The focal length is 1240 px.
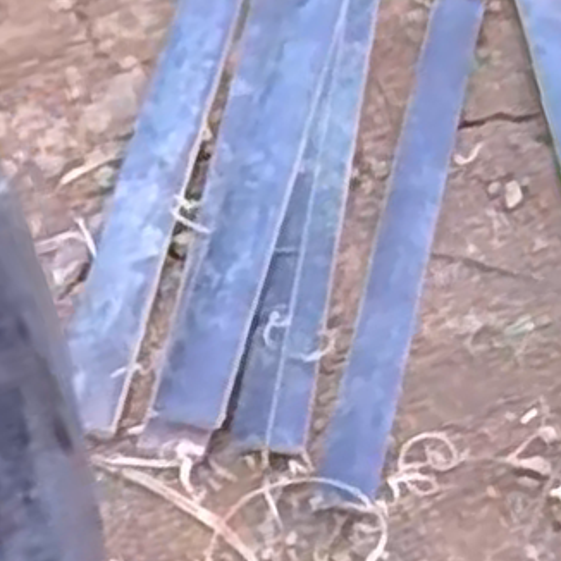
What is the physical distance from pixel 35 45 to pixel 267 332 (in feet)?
0.817

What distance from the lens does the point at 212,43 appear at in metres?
0.710

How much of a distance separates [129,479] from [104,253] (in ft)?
0.403

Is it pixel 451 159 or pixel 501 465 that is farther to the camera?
pixel 451 159

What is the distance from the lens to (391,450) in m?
0.583

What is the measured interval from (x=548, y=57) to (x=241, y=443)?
0.293 m

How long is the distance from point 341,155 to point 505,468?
19.3 centimetres

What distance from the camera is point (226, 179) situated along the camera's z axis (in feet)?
2.145

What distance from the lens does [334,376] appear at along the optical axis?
60.5cm

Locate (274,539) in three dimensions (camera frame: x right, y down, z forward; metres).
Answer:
(-0.003, 0.119, 0.570)

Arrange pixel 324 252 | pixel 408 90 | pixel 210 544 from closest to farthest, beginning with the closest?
pixel 210 544 → pixel 324 252 → pixel 408 90

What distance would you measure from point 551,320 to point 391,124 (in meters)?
0.151

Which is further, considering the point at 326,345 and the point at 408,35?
the point at 408,35

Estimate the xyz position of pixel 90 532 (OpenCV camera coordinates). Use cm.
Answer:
(-3.8, 5.1, 25.5)

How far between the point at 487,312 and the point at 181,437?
165mm

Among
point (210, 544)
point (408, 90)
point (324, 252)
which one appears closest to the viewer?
point (210, 544)

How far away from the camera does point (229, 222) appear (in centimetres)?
64.0

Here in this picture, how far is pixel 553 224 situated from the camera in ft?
2.140

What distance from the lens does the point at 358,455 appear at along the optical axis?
563mm

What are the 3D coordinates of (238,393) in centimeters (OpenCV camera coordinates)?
(-2.0, 5.4, 59.4)

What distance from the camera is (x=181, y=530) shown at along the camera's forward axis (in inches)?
22.62

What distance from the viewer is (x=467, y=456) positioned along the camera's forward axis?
58.1 centimetres
